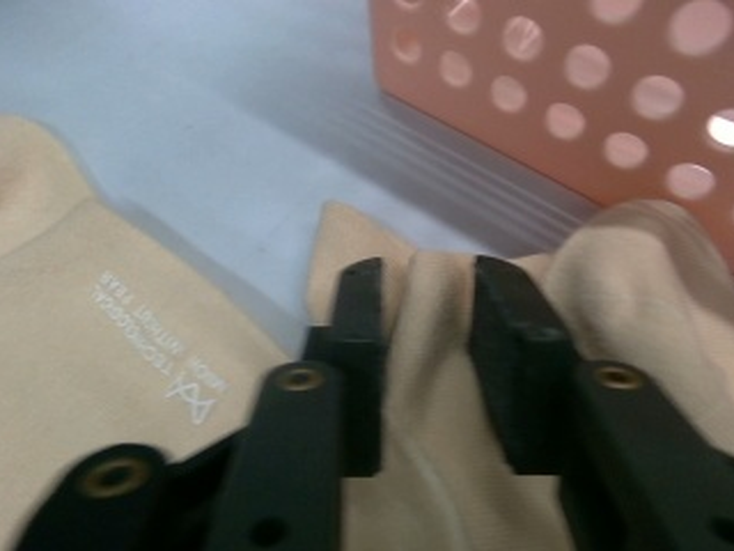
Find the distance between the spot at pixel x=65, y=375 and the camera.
4.5 inches
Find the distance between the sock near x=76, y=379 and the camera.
4.5 inches
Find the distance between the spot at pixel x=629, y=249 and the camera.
3.5 inches
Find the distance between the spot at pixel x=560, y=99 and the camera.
4.3 inches
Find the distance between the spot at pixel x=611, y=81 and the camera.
3.9 inches
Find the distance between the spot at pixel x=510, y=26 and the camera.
4.1 inches
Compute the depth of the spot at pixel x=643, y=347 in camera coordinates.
3.2 inches
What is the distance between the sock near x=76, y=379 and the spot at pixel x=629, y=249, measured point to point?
4.7 inches
